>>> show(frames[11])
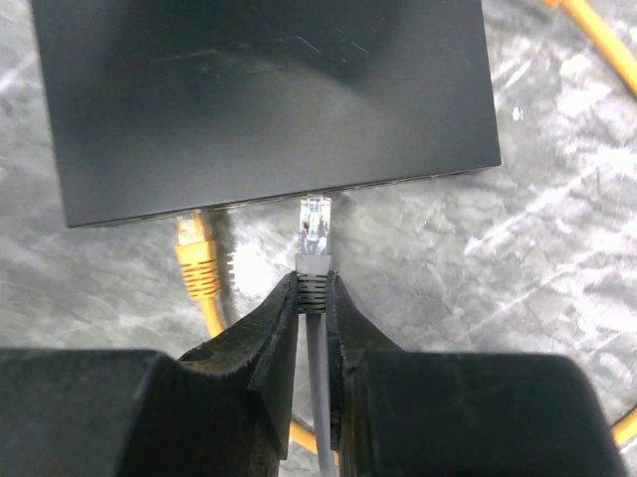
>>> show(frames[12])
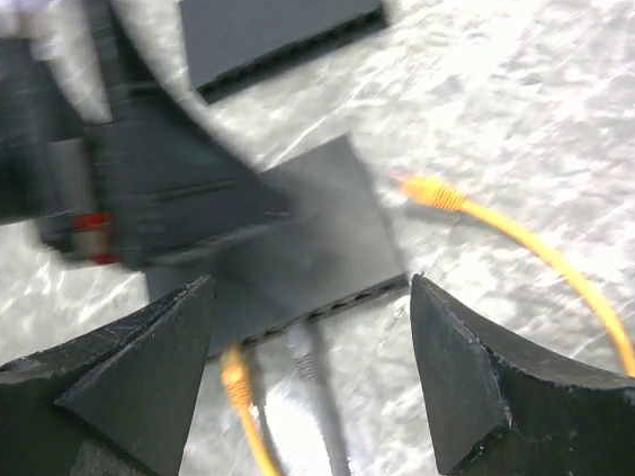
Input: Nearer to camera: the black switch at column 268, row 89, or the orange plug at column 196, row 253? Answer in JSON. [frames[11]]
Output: {"result": "black switch"}
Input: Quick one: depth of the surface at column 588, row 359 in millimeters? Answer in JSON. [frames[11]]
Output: {"result_mm": 161}
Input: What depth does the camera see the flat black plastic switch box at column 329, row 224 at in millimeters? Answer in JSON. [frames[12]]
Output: {"result_mm": 263}
